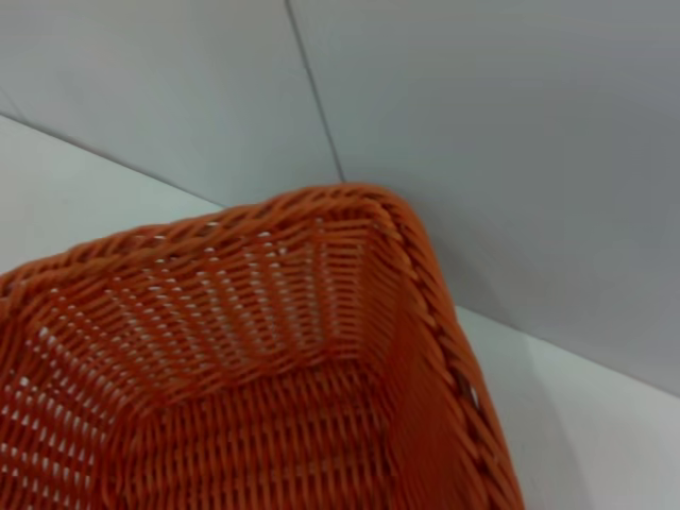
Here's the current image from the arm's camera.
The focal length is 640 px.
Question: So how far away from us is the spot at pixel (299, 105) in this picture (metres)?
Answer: Approximately 0.303 m

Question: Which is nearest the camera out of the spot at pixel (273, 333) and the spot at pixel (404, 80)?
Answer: The spot at pixel (404, 80)

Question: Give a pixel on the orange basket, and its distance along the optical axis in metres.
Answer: (267, 404), 0.339 m

